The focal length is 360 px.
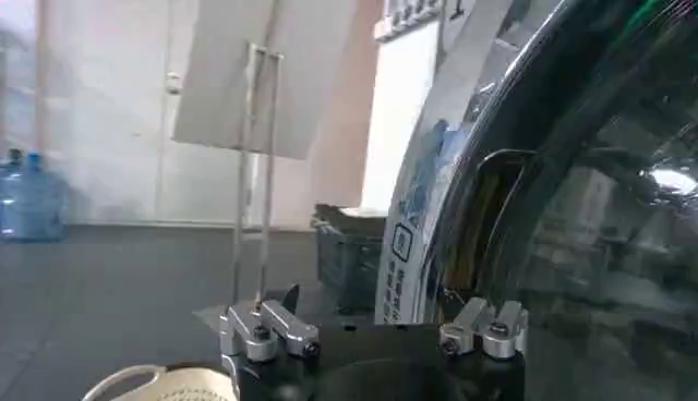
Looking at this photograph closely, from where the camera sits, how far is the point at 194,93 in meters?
1.231

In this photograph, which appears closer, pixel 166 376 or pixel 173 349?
pixel 166 376

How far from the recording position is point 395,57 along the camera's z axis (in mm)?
1929

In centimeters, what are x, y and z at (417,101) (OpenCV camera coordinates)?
(30.5, -50.5, 172.4)

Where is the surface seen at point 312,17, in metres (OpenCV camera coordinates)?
(-0.156, -0.727, 1.378)

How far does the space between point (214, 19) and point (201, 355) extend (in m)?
1.090

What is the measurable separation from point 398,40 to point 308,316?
1.469 m

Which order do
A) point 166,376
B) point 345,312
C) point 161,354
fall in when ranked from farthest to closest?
point 345,312 → point 161,354 → point 166,376

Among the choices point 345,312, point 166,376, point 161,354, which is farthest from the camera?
point 345,312

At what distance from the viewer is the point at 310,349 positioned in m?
0.150

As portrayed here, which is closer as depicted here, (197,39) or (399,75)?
(197,39)

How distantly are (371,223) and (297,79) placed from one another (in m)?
0.686

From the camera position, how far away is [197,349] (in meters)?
1.173

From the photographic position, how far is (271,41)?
132.3 centimetres

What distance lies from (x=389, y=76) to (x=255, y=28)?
898 mm

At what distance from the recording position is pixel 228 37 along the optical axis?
48.51 inches

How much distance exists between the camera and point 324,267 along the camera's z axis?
5.629 feet

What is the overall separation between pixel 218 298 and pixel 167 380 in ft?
3.272

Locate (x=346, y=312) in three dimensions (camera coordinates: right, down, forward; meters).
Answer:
(-0.030, 0.454, 1.573)

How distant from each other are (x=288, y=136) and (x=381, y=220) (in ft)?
1.817

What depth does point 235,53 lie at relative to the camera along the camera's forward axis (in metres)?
1.263

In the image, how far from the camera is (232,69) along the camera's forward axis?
4.182 ft

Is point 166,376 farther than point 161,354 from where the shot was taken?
No
